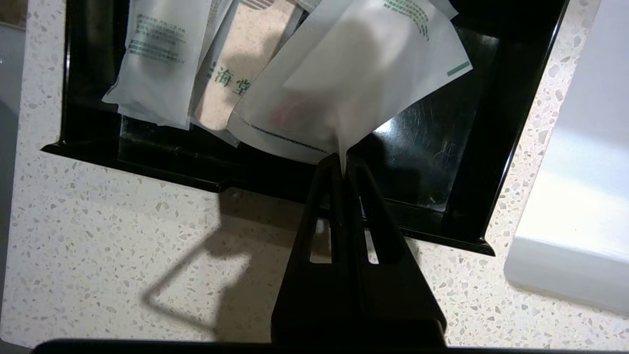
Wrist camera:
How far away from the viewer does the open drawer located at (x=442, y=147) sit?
The open drawer located at (x=442, y=147) is at a depth of 18.0 centimeters.

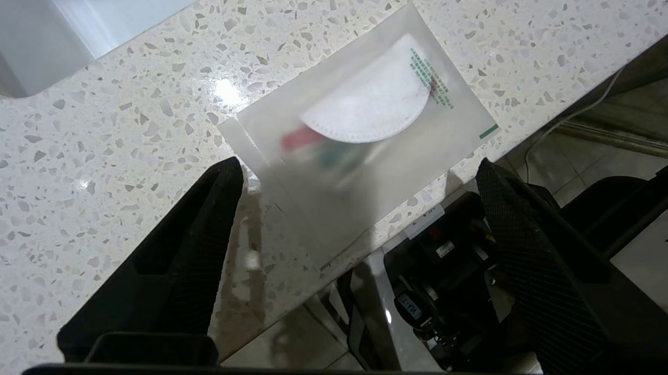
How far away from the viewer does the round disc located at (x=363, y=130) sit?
The round disc located at (x=363, y=130) is at a depth of 15.0 centimeters.

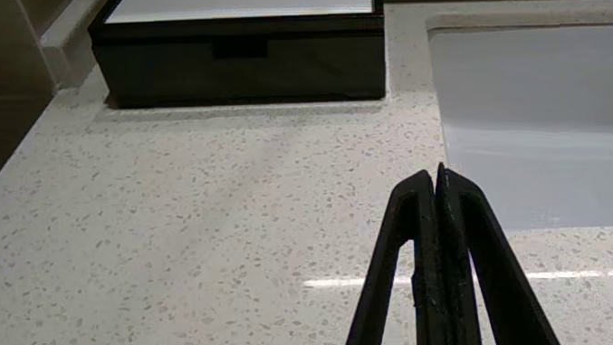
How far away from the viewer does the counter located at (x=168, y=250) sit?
The counter located at (x=168, y=250) is at a depth of 36.6 centimeters.

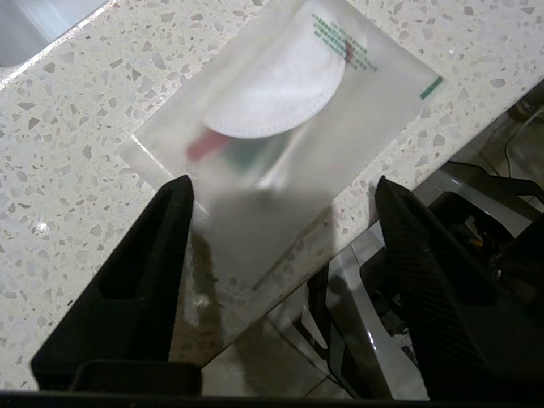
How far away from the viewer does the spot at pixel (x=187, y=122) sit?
The spot at pixel (x=187, y=122) is at a depth of 13.4 centimeters.

